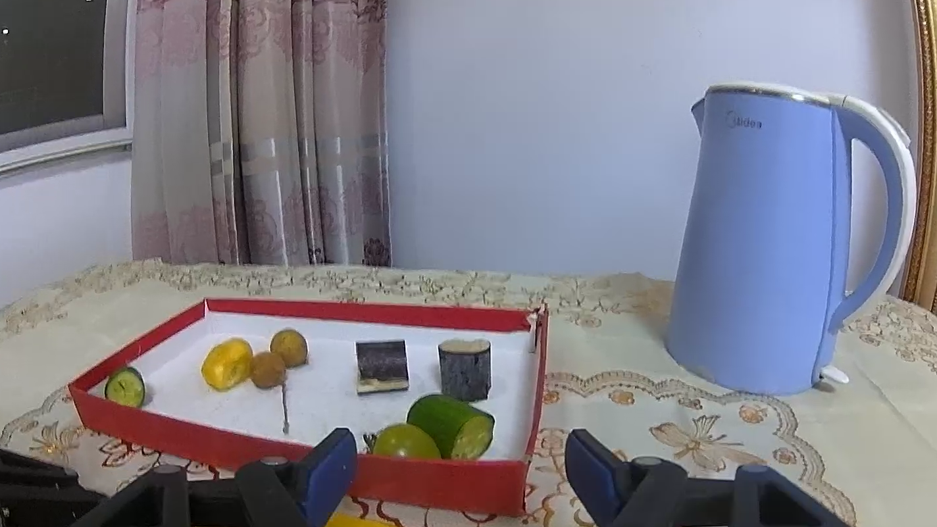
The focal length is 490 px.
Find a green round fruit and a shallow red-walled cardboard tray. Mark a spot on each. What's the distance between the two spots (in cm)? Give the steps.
Green round fruit: at (400, 440), depth: about 23.2 cm
Shallow red-walled cardboard tray: at (451, 484), depth: about 21.8 cm
Gap in the image plane: about 3.0 cm
Depth gap = 23.2 - 21.8 = 1.4 cm
Distance = sqrt(gap in the image plane^2 + depth gap^2) = sqrt(3.0^2 + 1.4^2) = 3.3 cm
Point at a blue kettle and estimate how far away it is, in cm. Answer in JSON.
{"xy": [762, 303], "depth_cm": 31.1}
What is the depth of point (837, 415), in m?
0.281
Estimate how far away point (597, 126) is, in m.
0.999
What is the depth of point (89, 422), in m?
0.269
